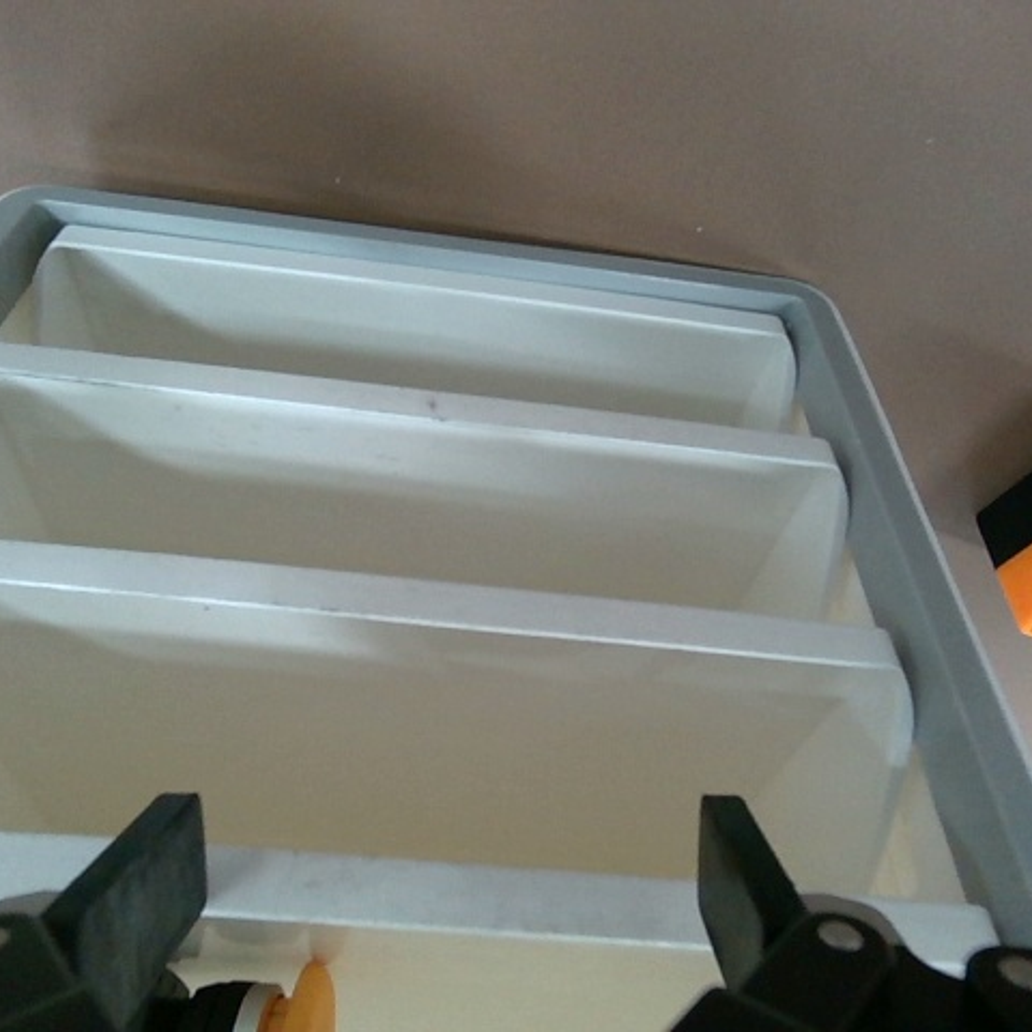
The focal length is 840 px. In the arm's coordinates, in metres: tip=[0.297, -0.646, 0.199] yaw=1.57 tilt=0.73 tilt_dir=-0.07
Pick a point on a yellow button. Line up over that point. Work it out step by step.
Yellow button: at (312, 1002)
Where the gripper would land: (453, 840)
Gap right in the image ≈ -0.028 m
Gap up in the image ≈ -0.026 m
Image right, in the arm's axes = (cos(yaw), sin(yaw)) = (cos(1.57), sin(1.57)) = (0.001, 1.000)
Image up, in the arm's axes = (-sin(yaw), cos(yaw)) = (-1.000, 0.001)
Move = gap right * image right + gap up * image up = -0.028 * (0.001, 1.000) + (-0.026) * (-1.000, 0.001) = (0.026, -0.028) m
Goal = tip + move = (0.297, -0.646) + (0.026, -0.028) = (0.323, -0.674) m
Distance to move = sqrt(0.026^2 + (-0.028)^2) = 0.038 m
Lined up already (within 0.02 m)? 0.038 >= 0.02, so no
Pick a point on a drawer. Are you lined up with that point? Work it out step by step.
Drawer: at (521, 899)
Where the gripper would land: (453, 840)
Gap right in the image ≈ 0.014 m
Gap up in the image ≈ 0.005 m, ignoring height (the point only appears below the landing spot because of the viewpoint)
Image right, in the arm's axes = (cos(yaw), sin(yaw)) = (cos(1.57), sin(1.57)) = (0.001, 1.000)
Image up, in the arm's axes = (-sin(yaw), cos(yaw)) = (-1.000, 0.001)
Move = gap right * image right + gap up * image up = 0.014 * (0.001, 1.000) + 0.005 * (-1.000, 0.001) = (-0.005, 0.014) m
Goal = tip + move = (0.297, -0.646) + (-0.005, 0.014) = (0.292, -0.632) m
Distance to move = sqrt((-0.005)^2 + 0.014^2) = 0.015 m
Lined up (within 0.02 m)? 0.015 < 0.02, so yes
